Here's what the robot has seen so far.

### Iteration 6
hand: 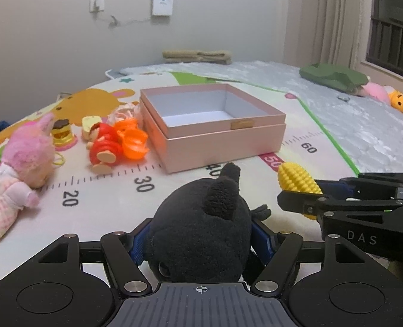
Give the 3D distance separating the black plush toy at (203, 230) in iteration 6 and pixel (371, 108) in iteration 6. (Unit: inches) 44.7 in

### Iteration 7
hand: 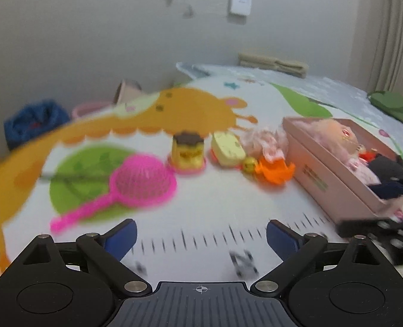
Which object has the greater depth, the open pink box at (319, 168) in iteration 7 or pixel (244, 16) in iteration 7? pixel (244, 16) in iteration 7
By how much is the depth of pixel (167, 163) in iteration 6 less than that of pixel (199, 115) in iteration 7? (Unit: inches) 4.6 in

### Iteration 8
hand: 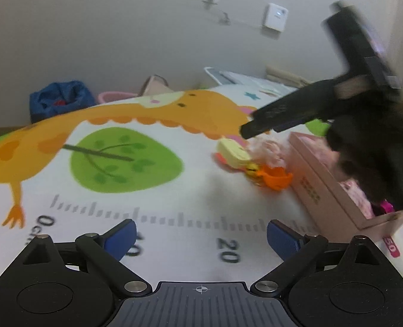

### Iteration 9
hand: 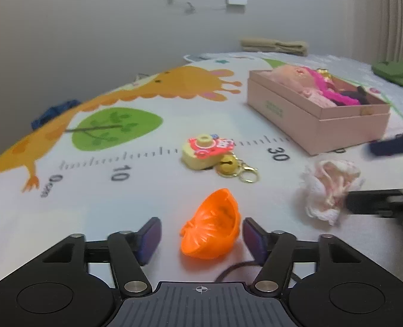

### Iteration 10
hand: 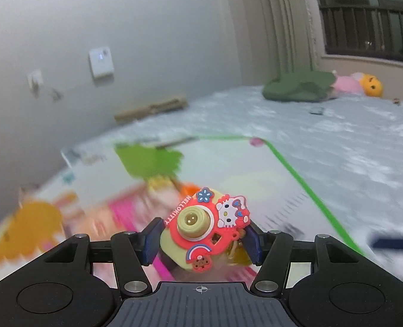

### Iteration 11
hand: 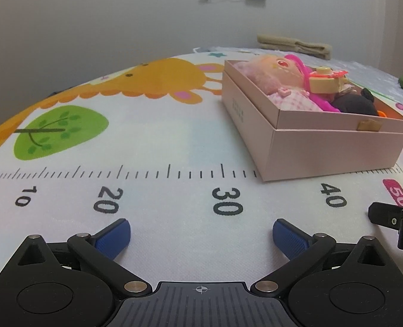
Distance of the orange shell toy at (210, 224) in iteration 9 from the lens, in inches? 5.6 in
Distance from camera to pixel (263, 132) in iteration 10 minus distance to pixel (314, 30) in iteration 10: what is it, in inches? -40.3 in
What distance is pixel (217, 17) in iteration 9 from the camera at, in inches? 44.2 in
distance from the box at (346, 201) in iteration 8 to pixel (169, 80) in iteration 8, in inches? 45.0 in
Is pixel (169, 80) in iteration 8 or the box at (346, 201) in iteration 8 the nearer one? the box at (346, 201) in iteration 8
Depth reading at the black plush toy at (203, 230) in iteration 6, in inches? 3.9 in
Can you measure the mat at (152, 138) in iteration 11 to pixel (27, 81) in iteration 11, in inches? 52.8 in
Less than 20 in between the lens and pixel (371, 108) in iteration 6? nope
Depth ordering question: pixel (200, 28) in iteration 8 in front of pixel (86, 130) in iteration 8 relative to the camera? nope
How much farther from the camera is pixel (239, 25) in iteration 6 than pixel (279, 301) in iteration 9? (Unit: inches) 52.7 in
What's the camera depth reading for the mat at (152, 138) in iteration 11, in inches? 9.9 in
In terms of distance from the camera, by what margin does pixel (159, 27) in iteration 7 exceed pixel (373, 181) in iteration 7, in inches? 29.7 in
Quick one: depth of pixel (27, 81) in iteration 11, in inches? 38.6 in
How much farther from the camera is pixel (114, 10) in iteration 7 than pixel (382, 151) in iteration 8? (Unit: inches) 28.1 in
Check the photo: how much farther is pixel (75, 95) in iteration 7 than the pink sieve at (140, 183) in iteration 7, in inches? 30.6 in
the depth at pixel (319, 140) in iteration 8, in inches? 12.2 in
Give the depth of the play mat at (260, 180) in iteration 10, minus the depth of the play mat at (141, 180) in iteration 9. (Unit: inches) 6.9 in
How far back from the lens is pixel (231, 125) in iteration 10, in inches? 31.6 in
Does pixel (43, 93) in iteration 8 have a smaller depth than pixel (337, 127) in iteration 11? nope
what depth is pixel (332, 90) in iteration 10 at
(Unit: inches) 40.1 in
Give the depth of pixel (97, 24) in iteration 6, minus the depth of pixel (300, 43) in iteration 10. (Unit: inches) -32.8 in
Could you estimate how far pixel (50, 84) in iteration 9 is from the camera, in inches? 40.9 in
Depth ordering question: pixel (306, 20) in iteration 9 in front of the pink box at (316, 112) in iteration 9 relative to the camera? nope
